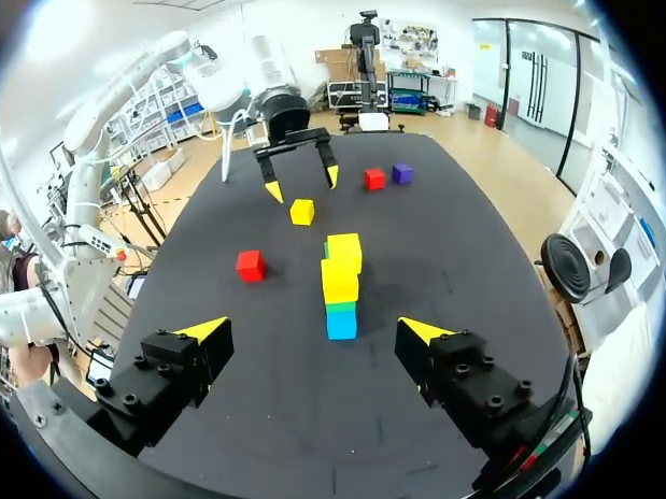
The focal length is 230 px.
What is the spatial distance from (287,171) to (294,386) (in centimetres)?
44.6

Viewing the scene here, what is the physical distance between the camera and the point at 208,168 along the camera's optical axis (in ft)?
7.858

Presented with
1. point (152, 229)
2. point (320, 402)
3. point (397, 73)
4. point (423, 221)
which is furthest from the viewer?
point (397, 73)

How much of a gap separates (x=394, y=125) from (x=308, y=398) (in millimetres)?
3474

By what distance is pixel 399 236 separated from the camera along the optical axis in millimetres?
342

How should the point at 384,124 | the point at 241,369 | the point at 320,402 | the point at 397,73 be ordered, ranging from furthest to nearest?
the point at 397,73 > the point at 384,124 > the point at 241,369 > the point at 320,402

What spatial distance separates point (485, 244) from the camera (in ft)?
1.026

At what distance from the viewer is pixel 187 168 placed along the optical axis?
2511mm

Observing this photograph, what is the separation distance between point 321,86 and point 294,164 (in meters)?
3.864

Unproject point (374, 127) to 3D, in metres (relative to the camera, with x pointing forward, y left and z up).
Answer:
(2.222, -0.476, 1.339)

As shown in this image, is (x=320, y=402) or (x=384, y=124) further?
(x=384, y=124)

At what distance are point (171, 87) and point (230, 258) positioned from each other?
15.865 feet

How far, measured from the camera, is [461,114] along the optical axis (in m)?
3.513

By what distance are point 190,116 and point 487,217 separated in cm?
493.2

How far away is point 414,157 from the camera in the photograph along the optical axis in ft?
1.698

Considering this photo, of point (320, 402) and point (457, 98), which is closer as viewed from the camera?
point (320, 402)

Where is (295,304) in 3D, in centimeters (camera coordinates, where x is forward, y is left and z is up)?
(27.4, 4.6, -6.9)

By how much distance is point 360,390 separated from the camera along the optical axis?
0.199m

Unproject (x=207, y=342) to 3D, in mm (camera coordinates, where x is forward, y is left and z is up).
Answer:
(75, 50, -38)

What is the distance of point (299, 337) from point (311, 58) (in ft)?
14.349

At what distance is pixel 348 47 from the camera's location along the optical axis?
8.985 feet

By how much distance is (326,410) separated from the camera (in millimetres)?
187

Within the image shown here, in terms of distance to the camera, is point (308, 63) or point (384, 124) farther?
point (308, 63)
